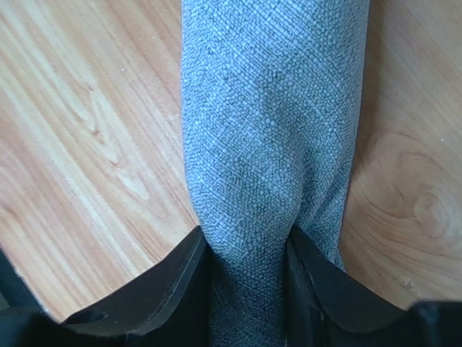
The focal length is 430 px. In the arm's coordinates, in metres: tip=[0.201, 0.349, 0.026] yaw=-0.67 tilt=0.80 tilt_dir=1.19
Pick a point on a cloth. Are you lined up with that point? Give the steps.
Cloth: at (274, 4)
Spot straight below the gripper: (255, 230)
Error right in the picture: about 0.018 m
Error up in the picture: about 0.069 m
Picture right, in the arm's axes = (cos(yaw), sin(yaw)) = (cos(-0.67), sin(-0.67)) = (0.784, -0.621)
Picture up, in the arm's axes = (-sin(yaw), cos(yaw)) = (0.621, 0.784)
Move = error right * picture right + error up * picture up = 0.018 * (0.784, -0.621) + 0.069 * (0.621, 0.784) = (0.057, 0.043) m
Target = tip + move = (0.201, 0.349) + (0.057, 0.043) = (0.258, 0.392) m
Length of the move = sqrt(0.057^2 + 0.043^2) = 0.071 m
Lined up (within 0.02 m)? 0.071 >= 0.02, so no
